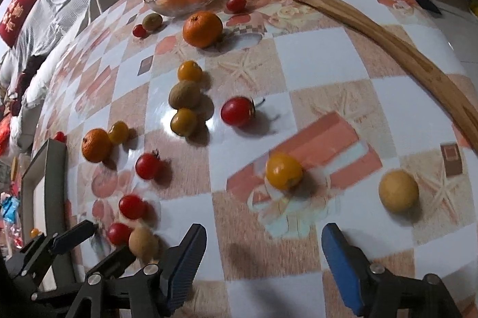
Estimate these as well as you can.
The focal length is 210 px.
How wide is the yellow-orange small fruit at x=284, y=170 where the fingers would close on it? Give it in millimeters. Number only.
23
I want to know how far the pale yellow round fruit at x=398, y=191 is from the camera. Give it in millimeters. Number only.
99
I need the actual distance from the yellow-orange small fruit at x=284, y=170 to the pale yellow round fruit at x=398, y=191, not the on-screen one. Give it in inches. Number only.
2.6
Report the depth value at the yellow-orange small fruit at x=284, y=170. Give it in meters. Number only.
0.119
